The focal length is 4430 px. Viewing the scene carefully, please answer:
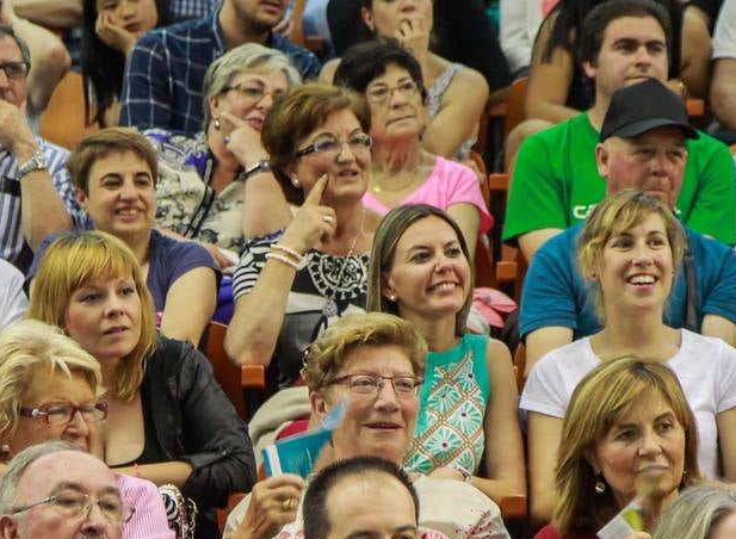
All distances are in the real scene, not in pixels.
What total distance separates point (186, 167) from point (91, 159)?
3.74ft

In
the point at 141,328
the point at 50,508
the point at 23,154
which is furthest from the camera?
the point at 23,154

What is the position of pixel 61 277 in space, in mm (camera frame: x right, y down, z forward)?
(-575, 15, 8337)

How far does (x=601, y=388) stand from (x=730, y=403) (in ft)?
3.23

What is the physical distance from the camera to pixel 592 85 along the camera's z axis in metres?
12.2

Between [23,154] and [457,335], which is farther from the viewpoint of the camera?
[23,154]

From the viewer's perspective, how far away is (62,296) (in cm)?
832

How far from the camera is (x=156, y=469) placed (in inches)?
313

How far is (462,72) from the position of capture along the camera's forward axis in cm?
1195

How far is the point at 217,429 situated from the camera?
828cm

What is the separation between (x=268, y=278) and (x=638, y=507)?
1.92 meters

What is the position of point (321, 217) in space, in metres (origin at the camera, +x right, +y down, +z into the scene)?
(-0.10, -0.11, 9.45)

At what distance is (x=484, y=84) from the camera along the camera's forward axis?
1197 cm

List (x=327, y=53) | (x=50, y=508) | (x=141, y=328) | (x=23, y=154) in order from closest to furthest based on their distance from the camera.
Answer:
(x=50, y=508), (x=141, y=328), (x=23, y=154), (x=327, y=53)

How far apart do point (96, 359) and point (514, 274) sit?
8.34 feet

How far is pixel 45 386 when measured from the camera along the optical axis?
25.0ft

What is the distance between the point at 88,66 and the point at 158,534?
566cm

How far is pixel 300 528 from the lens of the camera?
24.2ft

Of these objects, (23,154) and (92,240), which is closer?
(92,240)

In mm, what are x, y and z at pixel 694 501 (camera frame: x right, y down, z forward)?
(498, 353, 6738)

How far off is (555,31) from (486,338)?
3.41 meters

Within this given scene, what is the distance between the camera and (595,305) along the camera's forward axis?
9311 mm
